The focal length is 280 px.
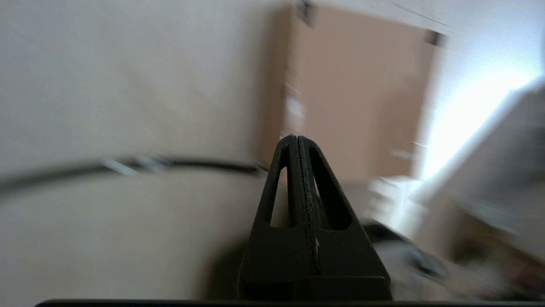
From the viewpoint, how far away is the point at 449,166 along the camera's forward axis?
0.868 meters

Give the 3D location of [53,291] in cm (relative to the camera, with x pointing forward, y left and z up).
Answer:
(55.0, 43.8, -27.0)

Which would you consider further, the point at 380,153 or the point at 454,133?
the point at 454,133

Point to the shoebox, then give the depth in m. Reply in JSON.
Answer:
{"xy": [362, 98], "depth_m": 0.538}

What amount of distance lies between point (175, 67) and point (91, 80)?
0.143m

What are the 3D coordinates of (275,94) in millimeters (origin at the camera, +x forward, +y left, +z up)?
(547, -8, 124)

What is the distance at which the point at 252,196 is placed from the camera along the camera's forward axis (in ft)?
2.147

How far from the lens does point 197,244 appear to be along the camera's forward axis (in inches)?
25.29

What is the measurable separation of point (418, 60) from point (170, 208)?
1.982ft

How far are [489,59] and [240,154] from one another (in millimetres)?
763

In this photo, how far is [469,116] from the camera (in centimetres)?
82.6

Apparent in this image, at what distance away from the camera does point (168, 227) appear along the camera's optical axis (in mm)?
601

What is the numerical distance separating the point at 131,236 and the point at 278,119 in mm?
392

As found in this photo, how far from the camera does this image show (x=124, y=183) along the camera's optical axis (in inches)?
21.24

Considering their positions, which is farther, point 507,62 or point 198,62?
point 507,62

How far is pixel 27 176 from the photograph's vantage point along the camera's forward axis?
0.477 metres

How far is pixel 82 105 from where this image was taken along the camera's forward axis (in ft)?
1.574
